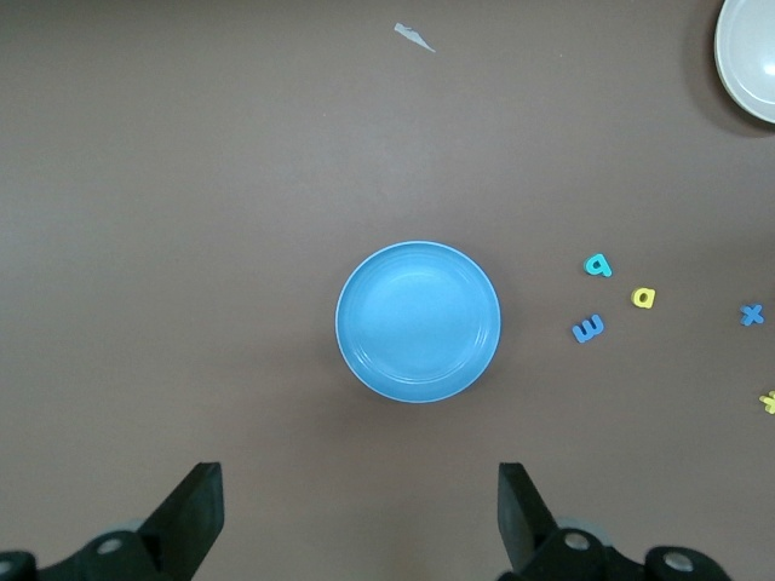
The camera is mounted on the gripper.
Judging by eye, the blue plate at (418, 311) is 57.9cm from the camera.
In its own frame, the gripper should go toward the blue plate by 4.3cm to the right and 0.6cm up.
